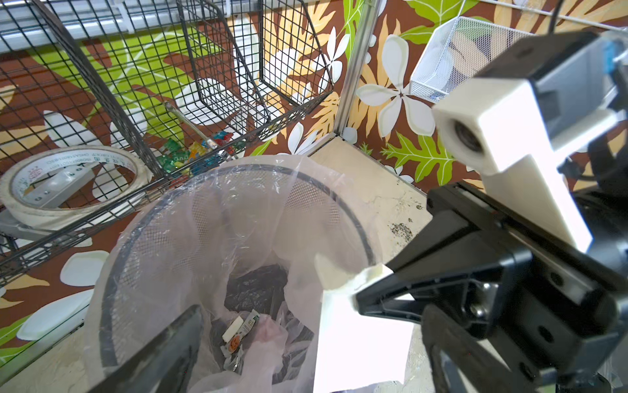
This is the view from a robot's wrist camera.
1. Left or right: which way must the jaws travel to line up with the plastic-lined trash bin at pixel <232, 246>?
left
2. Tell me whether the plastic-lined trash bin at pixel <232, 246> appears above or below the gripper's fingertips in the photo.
above
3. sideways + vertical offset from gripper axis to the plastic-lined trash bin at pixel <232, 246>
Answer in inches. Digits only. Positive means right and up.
-4.7, -4.9
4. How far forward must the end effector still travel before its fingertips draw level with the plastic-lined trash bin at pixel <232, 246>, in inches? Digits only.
7.8
